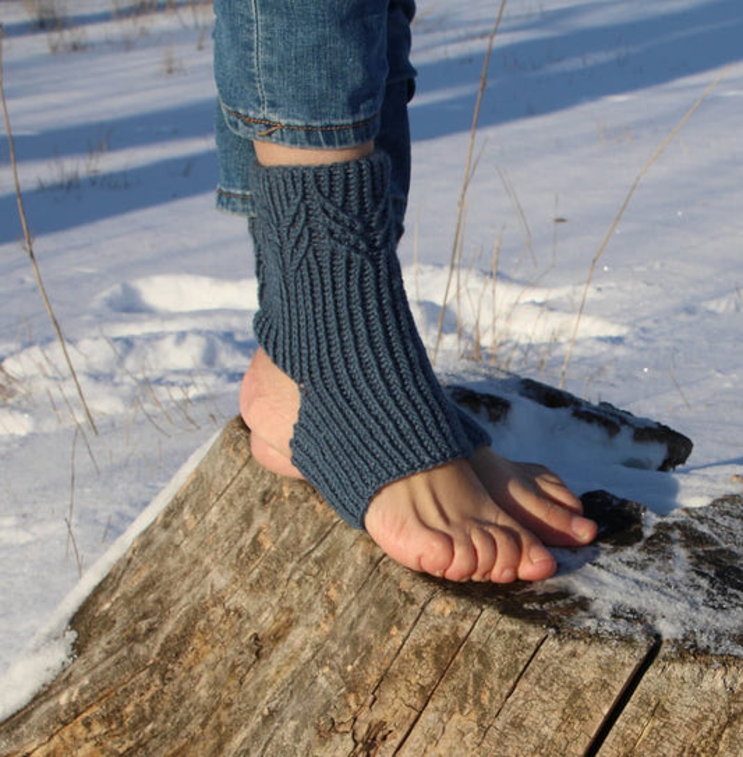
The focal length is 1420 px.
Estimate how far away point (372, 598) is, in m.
0.79
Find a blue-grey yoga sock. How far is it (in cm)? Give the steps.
Location: (347, 333)
Opposite edges: (303, 166), (361, 526)
Size in the image = sqrt((361 - 303)**2 + (526 - 166)**2) = 365 px
True size ~ 21.7 cm
Depth = focal length * true size / size in the image = 1420 * 21.7 / 365 = 84.4 cm
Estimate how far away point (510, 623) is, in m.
0.73
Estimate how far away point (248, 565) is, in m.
0.86
